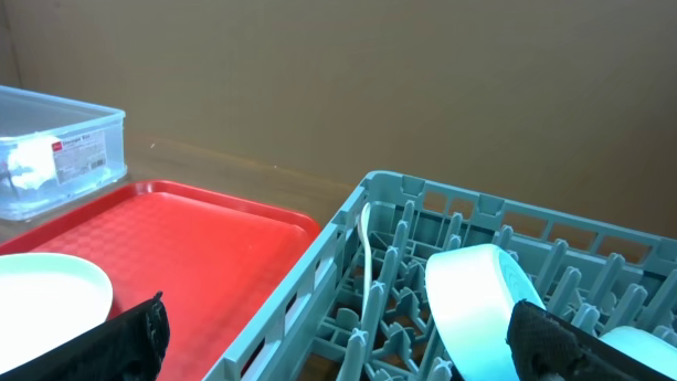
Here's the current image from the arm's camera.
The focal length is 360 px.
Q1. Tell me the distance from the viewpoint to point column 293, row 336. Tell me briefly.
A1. In camera coordinates, point column 293, row 336 has a depth of 0.233 meters.

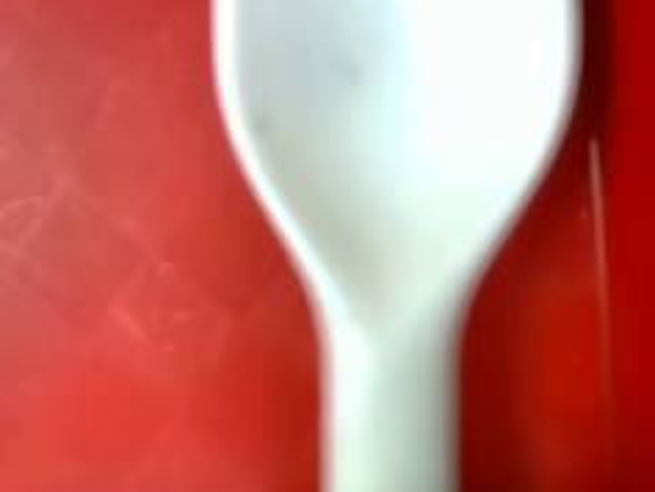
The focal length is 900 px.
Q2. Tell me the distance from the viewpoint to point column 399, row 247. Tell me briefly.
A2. In camera coordinates, point column 399, row 247 has a depth of 0.084 meters.

